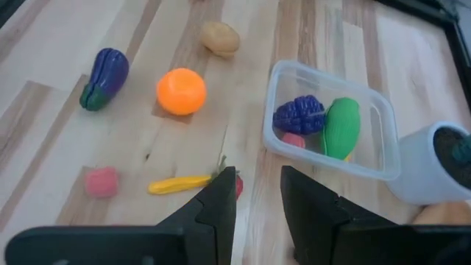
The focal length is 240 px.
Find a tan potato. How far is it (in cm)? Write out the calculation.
Position in the image: (219, 37)
Edges: (202, 27), (237, 50)
Span in pixels = sqrt((237 - 202)**2 + (50 - 27)**2) = 42 px
Actual span ~ 5.6 cm
Depth = focal length * actual span / span in pixels = 240 * 5.6 / 42 = 32.0 cm
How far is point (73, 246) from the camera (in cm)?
3.6
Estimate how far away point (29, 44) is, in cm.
27.0
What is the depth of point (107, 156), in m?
0.246
